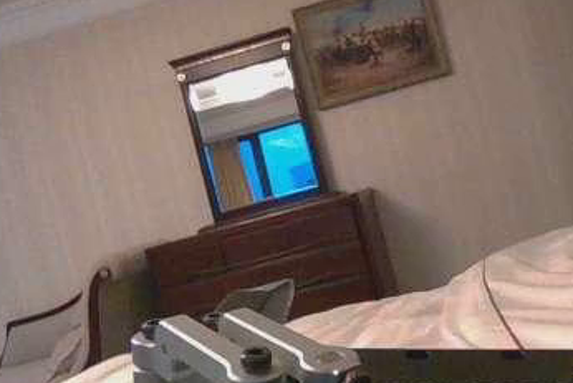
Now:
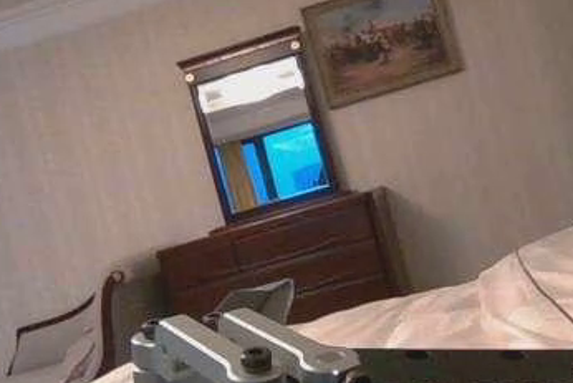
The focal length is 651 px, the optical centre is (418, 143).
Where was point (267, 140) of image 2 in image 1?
[257, 140]
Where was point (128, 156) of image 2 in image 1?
[119, 154]
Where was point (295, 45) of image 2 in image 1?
[286, 46]
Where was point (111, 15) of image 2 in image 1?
[105, 14]
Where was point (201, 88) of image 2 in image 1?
[192, 87]
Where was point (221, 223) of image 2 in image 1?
[209, 221]
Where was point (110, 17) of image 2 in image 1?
[103, 15]
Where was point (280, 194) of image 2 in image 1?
[271, 193]
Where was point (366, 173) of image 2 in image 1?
[354, 174]
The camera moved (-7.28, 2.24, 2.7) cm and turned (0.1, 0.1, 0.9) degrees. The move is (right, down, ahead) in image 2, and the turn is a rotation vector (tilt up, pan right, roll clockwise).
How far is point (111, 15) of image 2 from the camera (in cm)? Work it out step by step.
Same point in image 1: (105, 14)
Lens distortion: small
Corrected for the turn = (105, 14) rotated by (-0.1, -0.1, -0.9) degrees = (102, 20)
Shift in x = 102 - 111 = -9 px, too small to triangulate
Estimated depth: about 384.4 cm
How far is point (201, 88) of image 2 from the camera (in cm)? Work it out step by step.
Same point in image 1: (192, 87)
Lens distortion: small
Corrected for the turn = (192, 87) rotated by (-0.1, -0.1, -0.9) degrees = (190, 92)
Shift in x = 190 - 201 = -11 px
Pixels from centre = 190 - 418 = -228 px
Depth = (focal length * move right - pixels from centre * move ahead) / shift = (651 * (-7.28) - (-228) * 2.7) / (-11) = (-4739.28 - (-615.6)) / (-11) = -4123.68 / (-11) = 374.9 cm
